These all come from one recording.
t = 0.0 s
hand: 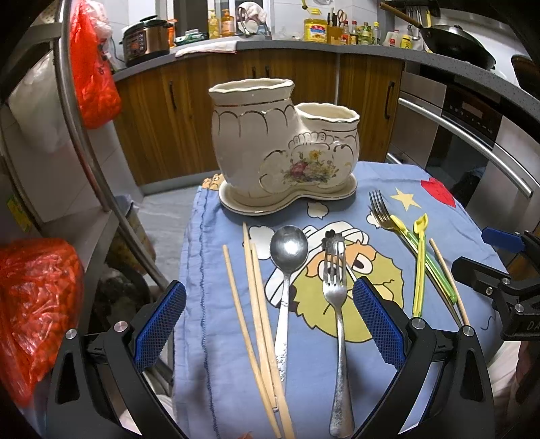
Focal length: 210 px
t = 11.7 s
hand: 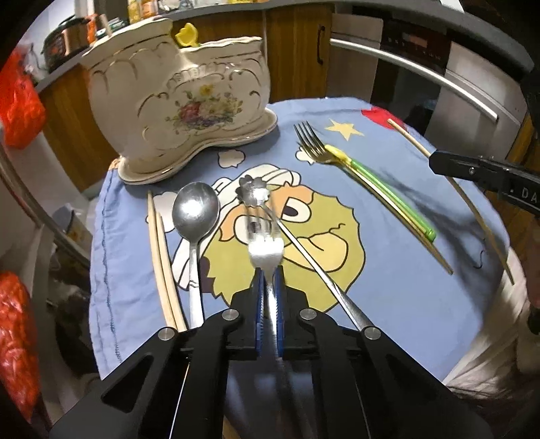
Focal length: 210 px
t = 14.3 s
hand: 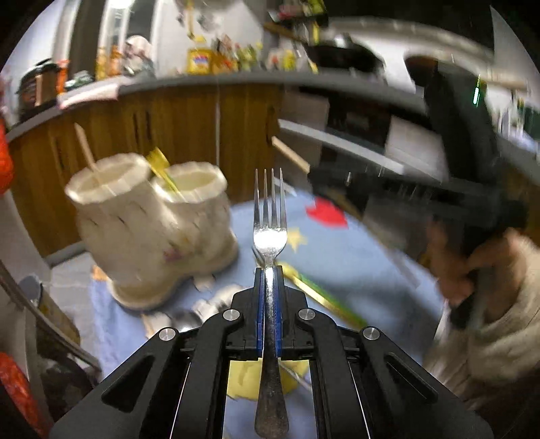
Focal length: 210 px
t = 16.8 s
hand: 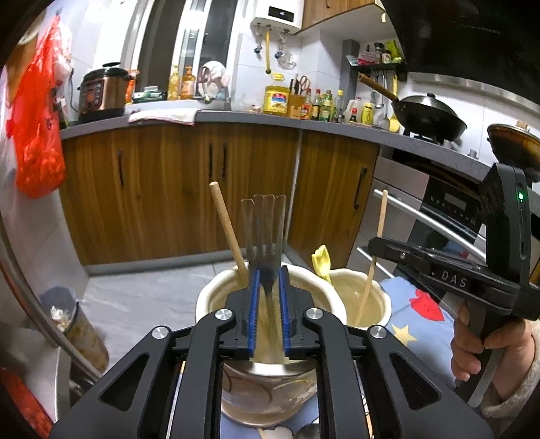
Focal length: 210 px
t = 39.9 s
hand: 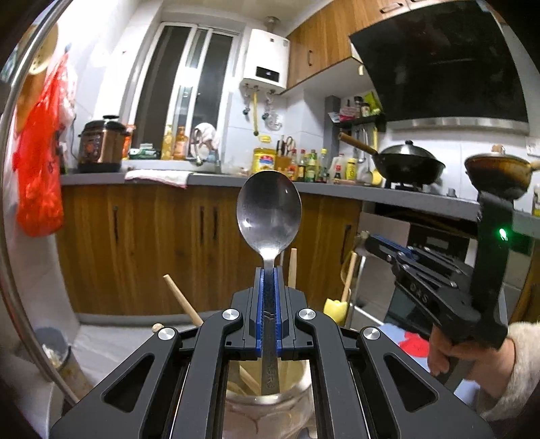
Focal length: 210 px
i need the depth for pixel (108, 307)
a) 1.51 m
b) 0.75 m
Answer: b)
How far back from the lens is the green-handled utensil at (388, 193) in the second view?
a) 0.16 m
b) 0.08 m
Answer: a)
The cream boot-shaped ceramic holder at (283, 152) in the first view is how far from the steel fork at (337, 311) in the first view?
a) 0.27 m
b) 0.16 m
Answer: b)
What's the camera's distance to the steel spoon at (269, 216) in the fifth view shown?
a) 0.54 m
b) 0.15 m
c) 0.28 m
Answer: b)
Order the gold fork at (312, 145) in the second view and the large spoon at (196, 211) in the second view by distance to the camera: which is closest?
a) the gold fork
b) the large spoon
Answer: b)
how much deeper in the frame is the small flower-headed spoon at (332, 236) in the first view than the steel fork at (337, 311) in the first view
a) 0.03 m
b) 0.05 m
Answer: b)
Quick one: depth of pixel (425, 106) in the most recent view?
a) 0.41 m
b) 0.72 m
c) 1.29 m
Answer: b)
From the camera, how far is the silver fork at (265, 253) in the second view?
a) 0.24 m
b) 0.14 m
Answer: b)
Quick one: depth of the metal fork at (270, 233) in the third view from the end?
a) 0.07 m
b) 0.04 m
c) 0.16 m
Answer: c)
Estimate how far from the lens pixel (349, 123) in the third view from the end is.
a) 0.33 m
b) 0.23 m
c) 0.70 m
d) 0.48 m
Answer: d)
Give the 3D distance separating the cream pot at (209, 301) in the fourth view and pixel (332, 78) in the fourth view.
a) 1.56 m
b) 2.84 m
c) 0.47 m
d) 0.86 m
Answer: a)
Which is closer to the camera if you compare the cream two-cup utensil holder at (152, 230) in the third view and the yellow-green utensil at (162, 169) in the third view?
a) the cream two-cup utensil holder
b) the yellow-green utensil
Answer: a)
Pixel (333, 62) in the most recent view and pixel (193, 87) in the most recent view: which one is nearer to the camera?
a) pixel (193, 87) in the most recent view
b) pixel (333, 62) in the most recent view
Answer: b)
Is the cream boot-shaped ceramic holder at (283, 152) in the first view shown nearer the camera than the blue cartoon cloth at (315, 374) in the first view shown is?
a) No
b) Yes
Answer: a)
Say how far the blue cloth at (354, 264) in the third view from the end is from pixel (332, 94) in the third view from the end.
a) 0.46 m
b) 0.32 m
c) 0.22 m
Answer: a)
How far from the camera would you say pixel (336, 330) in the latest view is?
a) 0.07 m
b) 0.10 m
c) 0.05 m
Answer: a)
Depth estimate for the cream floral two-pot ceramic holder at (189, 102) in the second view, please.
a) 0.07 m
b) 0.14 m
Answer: b)
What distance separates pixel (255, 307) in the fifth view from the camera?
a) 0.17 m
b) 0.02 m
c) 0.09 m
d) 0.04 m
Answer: c)
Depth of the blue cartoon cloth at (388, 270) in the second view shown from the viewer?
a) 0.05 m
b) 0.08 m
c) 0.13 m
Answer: c)
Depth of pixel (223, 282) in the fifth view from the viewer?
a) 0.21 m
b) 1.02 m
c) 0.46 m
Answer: b)
